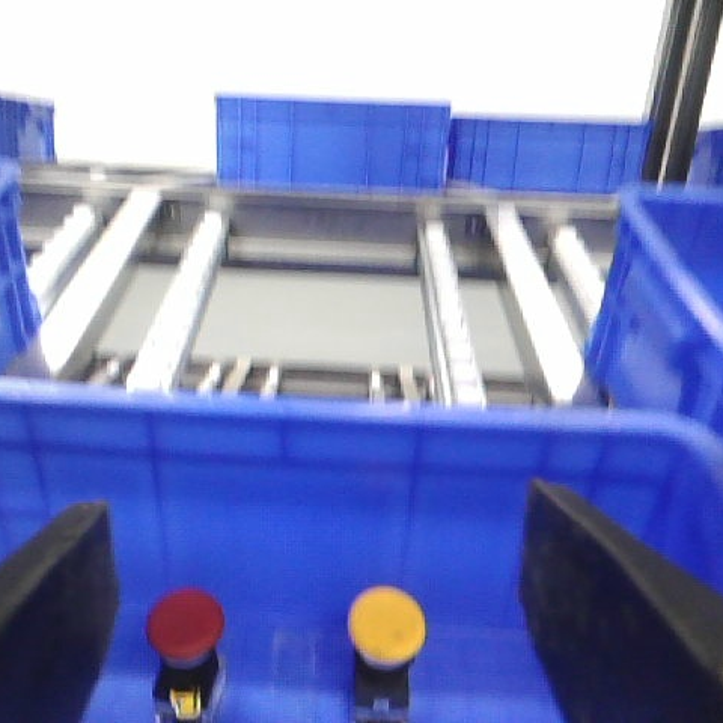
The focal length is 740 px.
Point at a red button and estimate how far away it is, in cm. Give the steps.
Location: (184, 624)
Opposite edges: (154, 645), (217, 603)
Size in pixels = sqrt((217 - 154)^2 + (645 - 603)^2) = 76 px
Real size: about 3.7 cm
Depth = focal length * real size / size in pixels = 740 * 3.7 / 76 = 36.0 cm
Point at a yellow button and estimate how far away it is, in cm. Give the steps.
Location: (386, 621)
Opposite edges: (387, 586), (387, 666)
Size in pixels = 666 - 586 = 80 px
Real size: about 3.9 cm
Depth = focal length * real size / size in pixels = 740 * 3.9 / 80 = 36.1 cm
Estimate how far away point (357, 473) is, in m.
0.396
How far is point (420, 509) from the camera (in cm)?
40.8
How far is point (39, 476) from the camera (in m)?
0.411
